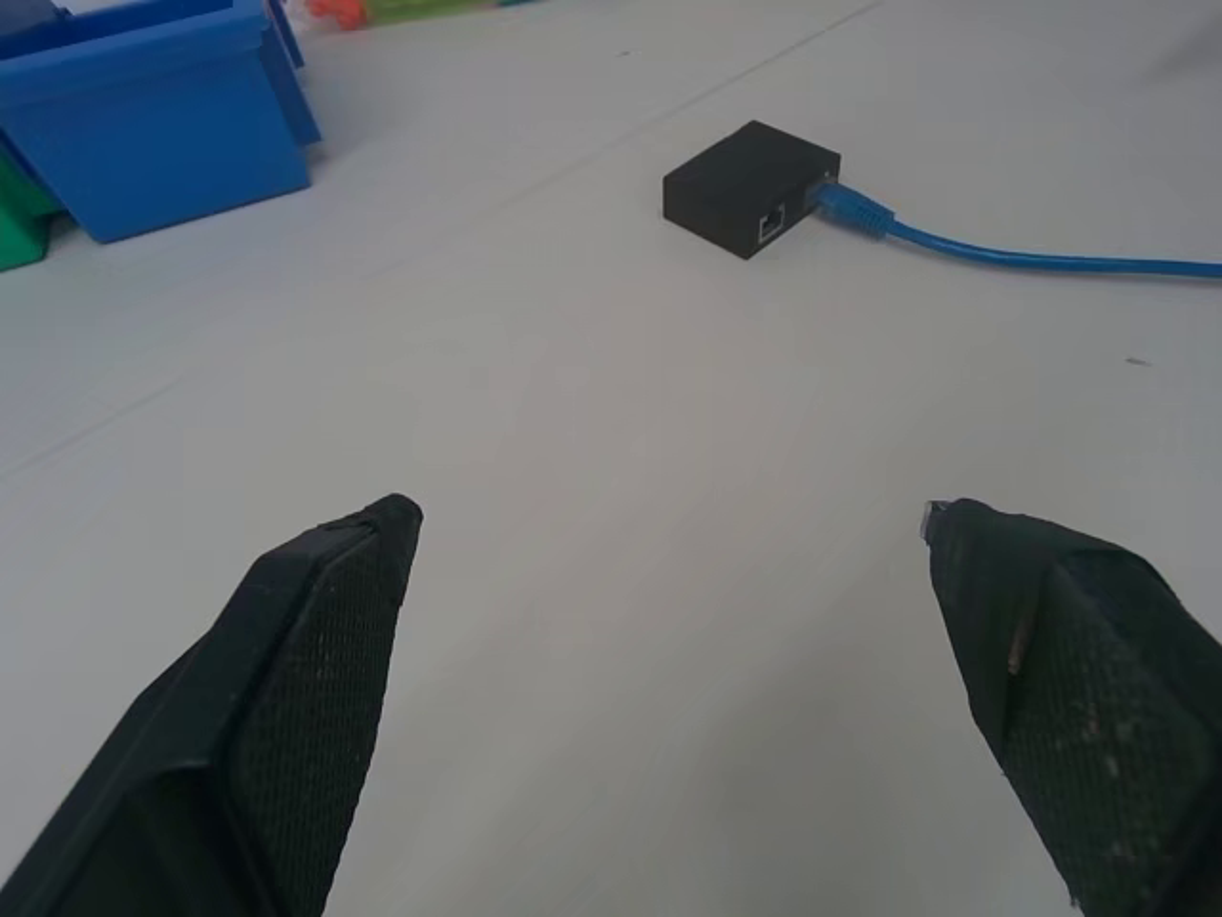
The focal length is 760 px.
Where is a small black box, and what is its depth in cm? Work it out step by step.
Location: (739, 195)
Endpoints: (689, 230), (810, 144)
Apparent size = √((810 − 689)² + (230 − 144)²) = 148 px
True size ≈ 5.7 cm
Distance = focal length × true size ÷ apparent size = 760 × 5.7 ÷ 148 = 29.3 cm
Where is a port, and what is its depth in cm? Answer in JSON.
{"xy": [774, 224], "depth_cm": 28.0}
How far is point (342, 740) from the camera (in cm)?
7.6
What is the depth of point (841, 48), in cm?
38.0
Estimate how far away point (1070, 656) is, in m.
0.07
